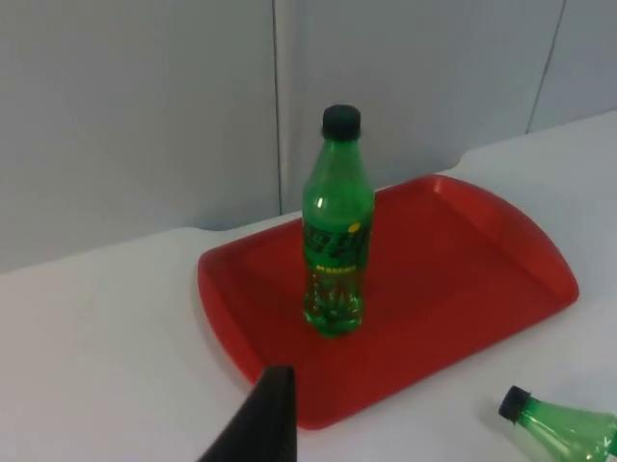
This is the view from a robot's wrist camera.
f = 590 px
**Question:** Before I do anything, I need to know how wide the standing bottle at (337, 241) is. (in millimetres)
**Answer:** ~58 mm

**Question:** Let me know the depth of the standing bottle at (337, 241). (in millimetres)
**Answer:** ~497 mm

